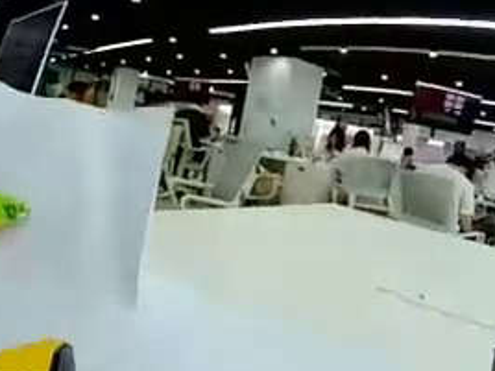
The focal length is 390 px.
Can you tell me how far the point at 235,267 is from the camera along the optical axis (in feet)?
1.73

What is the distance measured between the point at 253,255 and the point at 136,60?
517.0 cm

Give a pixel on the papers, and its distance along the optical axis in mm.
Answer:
(34, 237), 258 mm

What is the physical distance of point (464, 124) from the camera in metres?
2.76

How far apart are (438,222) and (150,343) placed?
2269 mm

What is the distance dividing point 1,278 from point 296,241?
0.55 meters

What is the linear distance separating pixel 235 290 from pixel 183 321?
0.11 metres

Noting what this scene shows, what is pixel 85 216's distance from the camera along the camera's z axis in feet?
0.90

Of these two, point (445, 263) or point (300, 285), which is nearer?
point (300, 285)

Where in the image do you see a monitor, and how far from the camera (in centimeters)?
(24, 47), 72.2 centimeters

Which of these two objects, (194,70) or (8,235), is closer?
(8,235)

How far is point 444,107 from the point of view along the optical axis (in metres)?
2.76

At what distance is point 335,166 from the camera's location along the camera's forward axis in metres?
3.85

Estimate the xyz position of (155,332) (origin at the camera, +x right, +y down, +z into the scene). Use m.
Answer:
(-0.081, 0.128, 0.315)

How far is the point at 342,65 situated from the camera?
5187 mm

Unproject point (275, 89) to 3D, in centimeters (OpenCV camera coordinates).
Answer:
(37.9, -130.6, 516.6)

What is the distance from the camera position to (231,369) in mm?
277

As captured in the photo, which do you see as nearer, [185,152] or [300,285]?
[300,285]

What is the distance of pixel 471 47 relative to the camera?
431.1 cm
